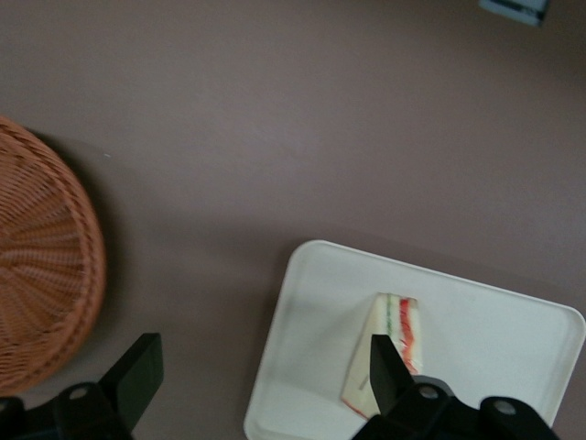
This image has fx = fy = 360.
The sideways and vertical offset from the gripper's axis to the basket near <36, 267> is 264mm left and 28mm down.
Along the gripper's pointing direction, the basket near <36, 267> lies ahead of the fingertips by 213mm.
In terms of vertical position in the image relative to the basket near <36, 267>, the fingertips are further down.
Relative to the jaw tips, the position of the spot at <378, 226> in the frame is higher.
